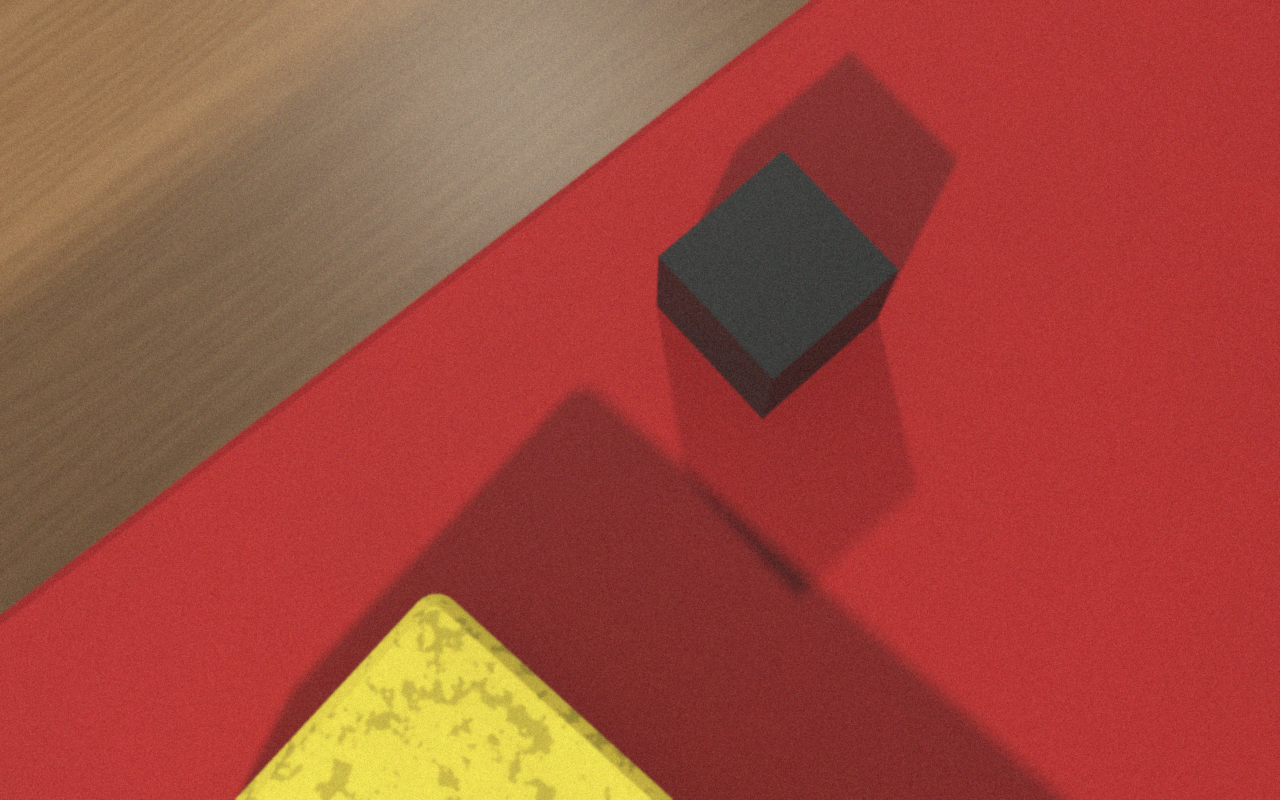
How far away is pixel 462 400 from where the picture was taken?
1.027 feet

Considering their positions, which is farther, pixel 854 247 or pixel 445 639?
pixel 854 247

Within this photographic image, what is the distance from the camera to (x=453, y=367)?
0.314m

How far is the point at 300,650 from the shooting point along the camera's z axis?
0.303 m

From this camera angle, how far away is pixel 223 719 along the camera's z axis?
30.1cm

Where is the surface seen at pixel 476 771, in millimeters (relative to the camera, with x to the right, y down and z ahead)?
(-22, 50, 260)

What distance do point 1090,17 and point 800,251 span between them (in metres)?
0.077

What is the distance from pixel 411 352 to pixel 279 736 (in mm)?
64

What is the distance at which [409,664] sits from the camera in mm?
263

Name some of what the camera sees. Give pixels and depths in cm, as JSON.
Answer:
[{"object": "cube", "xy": [773, 283], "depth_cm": 29.1}]

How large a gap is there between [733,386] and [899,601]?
1.70 inches

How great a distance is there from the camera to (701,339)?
0.308m

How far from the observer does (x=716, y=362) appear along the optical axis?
0.310m

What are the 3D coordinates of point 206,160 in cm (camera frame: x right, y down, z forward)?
(-25.0, -13.8, 111.9)

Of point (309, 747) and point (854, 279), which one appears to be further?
point (854, 279)

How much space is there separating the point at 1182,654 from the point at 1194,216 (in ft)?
0.239

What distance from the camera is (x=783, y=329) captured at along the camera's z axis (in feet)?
0.949

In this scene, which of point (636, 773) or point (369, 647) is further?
point (369, 647)
